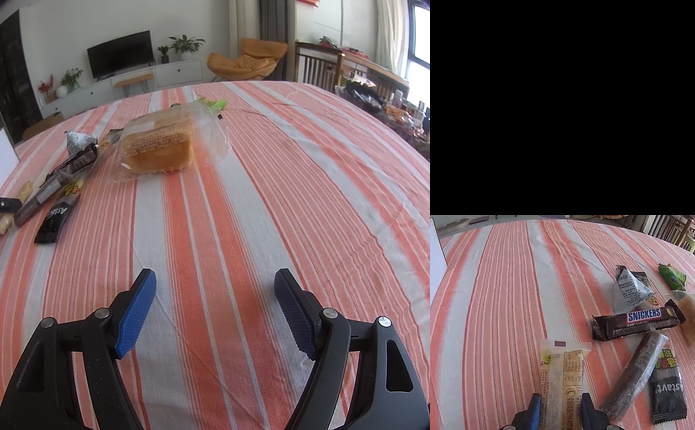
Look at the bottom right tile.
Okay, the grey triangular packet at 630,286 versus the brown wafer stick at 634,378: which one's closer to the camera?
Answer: The brown wafer stick is in front.
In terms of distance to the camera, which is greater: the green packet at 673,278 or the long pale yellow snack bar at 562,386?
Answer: The green packet is the farther one.
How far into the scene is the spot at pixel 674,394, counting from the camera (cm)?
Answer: Roughly 11.9 centimeters.
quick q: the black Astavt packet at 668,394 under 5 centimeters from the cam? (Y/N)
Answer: N
